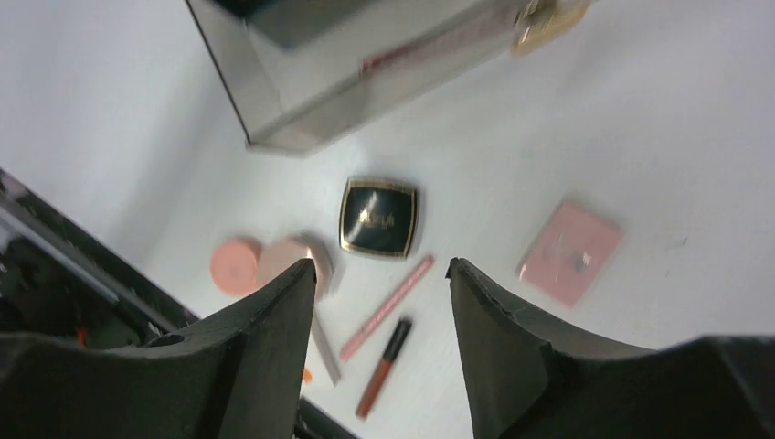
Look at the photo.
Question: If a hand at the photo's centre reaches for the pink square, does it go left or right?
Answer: Right.

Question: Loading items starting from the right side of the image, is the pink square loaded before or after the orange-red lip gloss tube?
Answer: Before.

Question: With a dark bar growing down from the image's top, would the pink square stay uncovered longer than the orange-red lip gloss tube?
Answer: No.

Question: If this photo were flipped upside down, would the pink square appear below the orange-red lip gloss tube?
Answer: Yes.

